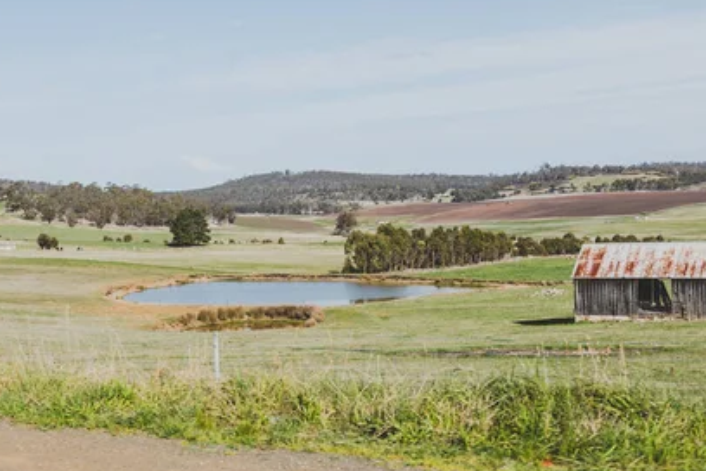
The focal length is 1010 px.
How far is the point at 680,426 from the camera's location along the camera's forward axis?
11.6 m

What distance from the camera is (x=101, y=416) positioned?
43.7 ft

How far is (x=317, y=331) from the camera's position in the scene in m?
47.4

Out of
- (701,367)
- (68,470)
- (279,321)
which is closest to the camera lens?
(68,470)

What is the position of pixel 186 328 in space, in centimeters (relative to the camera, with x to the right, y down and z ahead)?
(-907, 503, 5418)

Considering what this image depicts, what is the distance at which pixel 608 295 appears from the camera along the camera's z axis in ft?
159

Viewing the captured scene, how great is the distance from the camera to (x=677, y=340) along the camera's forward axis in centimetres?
3663

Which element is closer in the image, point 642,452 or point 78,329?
point 642,452

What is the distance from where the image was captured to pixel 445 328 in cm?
4665

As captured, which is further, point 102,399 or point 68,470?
point 102,399

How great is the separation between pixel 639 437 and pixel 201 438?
16.9ft

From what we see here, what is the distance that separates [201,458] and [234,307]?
175 feet

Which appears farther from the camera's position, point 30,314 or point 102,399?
point 30,314

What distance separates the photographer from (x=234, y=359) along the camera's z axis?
2933 centimetres

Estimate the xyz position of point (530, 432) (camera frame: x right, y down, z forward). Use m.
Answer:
(2.05, 2.28, 11.76)

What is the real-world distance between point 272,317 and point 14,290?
24668 millimetres

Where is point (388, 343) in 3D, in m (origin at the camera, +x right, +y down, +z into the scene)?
(1.30, 4.00, 37.20)

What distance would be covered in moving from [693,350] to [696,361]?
174 inches

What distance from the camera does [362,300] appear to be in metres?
76.9

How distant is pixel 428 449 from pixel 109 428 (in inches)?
171

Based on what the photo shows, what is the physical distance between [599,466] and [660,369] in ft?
50.5

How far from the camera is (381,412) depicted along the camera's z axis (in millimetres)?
12818

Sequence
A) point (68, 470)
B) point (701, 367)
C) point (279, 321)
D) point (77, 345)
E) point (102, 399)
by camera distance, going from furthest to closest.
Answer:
point (279, 321)
point (77, 345)
point (701, 367)
point (102, 399)
point (68, 470)
